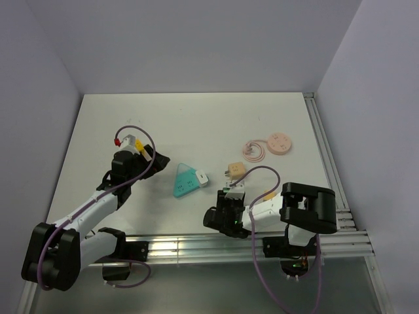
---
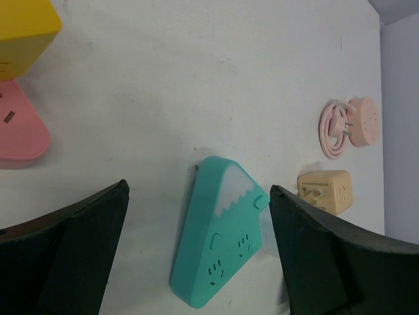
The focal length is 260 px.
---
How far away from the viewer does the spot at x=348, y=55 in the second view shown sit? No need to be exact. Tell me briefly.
Depth: 529mm.

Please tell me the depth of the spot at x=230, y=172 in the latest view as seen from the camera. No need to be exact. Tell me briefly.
Depth: 228mm.

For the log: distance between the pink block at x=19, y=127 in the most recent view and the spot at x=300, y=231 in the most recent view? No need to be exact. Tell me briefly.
Roughly 159mm in a straight line.

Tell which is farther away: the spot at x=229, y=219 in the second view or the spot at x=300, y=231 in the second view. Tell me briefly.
Farther: the spot at x=229, y=219 in the second view

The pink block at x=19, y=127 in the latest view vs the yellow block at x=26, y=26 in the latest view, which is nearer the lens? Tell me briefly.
The yellow block.

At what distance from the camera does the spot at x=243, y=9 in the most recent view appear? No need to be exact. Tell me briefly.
About 322mm from the camera.

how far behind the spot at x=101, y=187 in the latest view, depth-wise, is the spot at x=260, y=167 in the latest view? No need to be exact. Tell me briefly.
It's 127mm deeper.

